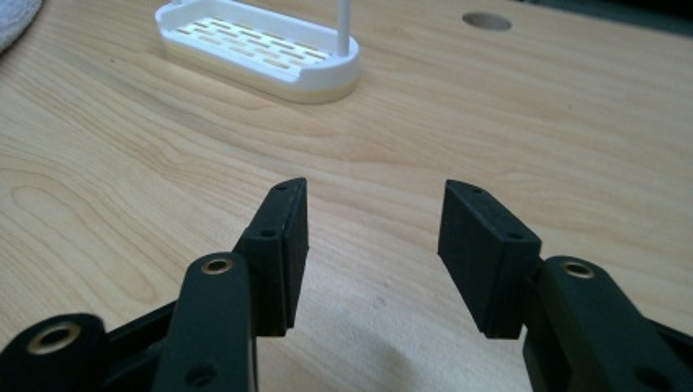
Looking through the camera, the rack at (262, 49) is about 26.0 cm away.
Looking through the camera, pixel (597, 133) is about 23.0 cm away.
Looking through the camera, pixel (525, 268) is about 7.3 cm away.
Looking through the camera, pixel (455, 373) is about 12.2 cm away.
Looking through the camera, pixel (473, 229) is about 8.4 cm away.
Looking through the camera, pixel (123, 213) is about 16.4 cm away.
